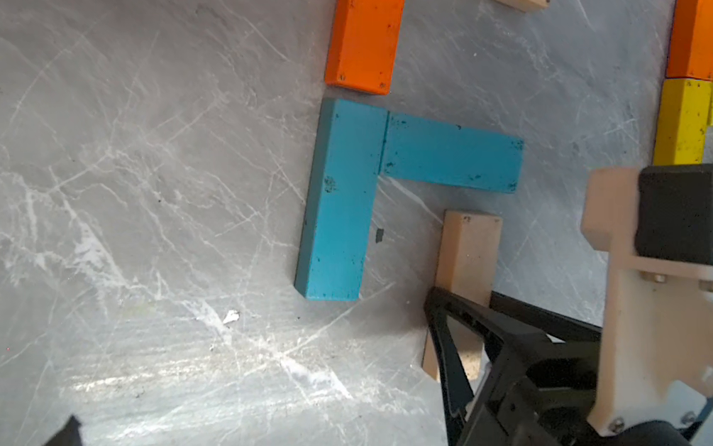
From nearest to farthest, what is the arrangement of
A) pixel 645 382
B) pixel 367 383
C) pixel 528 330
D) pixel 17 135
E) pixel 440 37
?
pixel 17 135
pixel 645 382
pixel 528 330
pixel 440 37
pixel 367 383

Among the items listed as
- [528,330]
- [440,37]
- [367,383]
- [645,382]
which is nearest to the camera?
[645,382]

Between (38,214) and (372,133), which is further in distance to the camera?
(372,133)

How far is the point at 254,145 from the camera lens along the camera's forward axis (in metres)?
0.215

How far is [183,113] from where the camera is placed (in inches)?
7.75

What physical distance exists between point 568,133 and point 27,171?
29.5cm

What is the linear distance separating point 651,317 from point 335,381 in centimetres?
14.7

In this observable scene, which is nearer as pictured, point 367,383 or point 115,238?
point 115,238

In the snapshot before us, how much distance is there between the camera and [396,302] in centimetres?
27.2

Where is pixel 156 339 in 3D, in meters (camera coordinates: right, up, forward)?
(-0.091, -0.049, 0.211)

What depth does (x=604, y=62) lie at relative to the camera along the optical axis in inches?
12.36

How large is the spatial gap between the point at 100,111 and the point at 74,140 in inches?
0.59

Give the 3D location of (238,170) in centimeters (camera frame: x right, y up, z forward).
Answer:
(-5.5, 2.3, 21.4)

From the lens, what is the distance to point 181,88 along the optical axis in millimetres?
194

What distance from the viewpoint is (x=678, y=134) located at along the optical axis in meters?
0.338

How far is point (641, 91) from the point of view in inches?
13.19

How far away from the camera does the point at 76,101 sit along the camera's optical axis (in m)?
0.176

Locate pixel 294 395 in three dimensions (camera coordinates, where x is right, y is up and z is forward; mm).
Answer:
(-34, -82, 251)

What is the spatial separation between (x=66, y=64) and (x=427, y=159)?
0.551 ft

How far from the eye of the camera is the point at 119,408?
209 millimetres

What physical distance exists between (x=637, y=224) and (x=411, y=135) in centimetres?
10.0

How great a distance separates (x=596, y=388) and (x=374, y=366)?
11.5cm

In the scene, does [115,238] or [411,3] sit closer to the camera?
[115,238]
